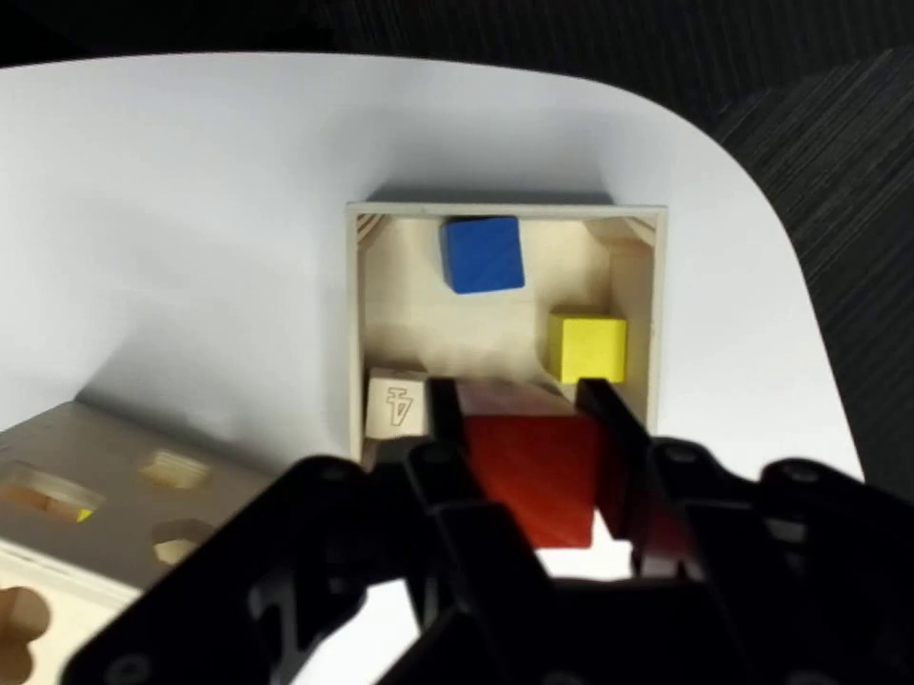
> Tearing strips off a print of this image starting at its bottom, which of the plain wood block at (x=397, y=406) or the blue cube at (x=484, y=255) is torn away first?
The plain wood block
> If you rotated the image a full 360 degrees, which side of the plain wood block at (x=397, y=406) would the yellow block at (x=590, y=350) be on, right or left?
Right
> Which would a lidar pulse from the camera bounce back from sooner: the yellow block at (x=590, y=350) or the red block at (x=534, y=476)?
The red block
